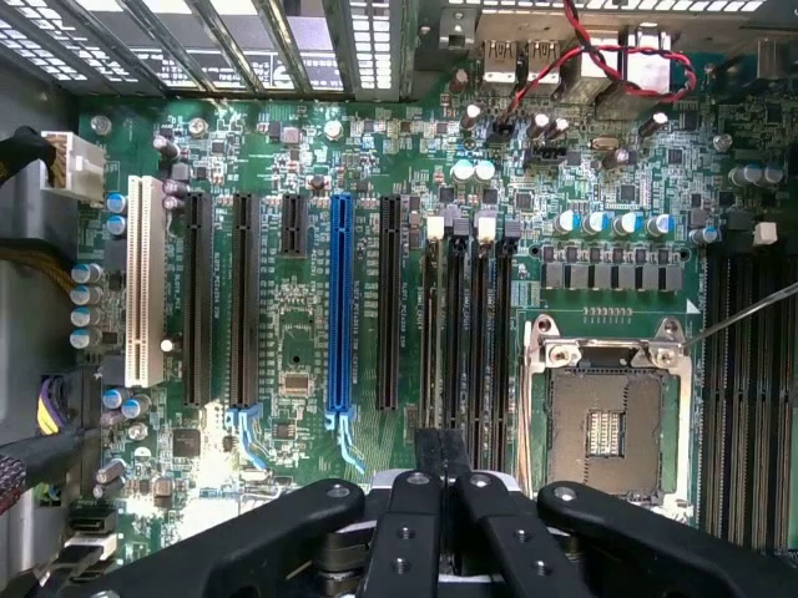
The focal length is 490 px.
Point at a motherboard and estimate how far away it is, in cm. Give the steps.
Position in the image: (337, 279)
Edges: (91, 324), (734, 286)
Span in the image = √((734 − 91)² + (324 − 286)²) = 644 px
Real span ≈ 27.6 cm
Depth = focal length × real span ÷ span in the image = 490 × 27.6 ÷ 644 = 21.0 cm
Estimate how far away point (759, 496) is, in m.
0.214
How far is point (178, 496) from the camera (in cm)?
20.9
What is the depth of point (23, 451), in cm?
14.4
